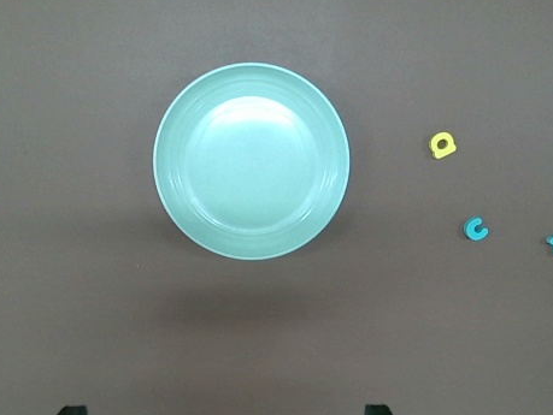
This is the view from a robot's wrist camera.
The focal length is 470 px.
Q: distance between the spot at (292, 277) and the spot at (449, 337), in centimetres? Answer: 20.2 centimetres
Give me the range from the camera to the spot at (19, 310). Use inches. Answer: 20.0 inches
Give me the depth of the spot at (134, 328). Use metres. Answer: 0.519 metres
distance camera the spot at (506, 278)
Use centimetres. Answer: 54.0 centimetres
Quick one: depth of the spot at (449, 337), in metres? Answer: 0.547 metres
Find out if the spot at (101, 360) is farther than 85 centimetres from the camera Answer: nope
